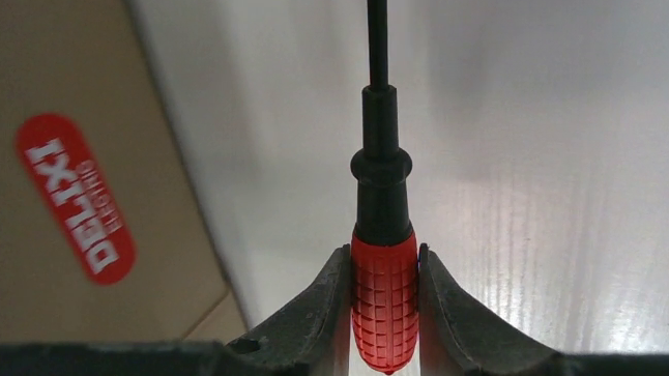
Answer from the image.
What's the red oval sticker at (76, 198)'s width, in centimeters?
2.4 centimeters.
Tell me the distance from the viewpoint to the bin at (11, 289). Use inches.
6.3 inches.
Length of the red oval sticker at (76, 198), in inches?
3.1 inches.
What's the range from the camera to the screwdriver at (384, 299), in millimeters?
135 millimeters.
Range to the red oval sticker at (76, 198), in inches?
7.2 inches.
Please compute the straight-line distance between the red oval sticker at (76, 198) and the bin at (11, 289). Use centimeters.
4.1 centimeters.
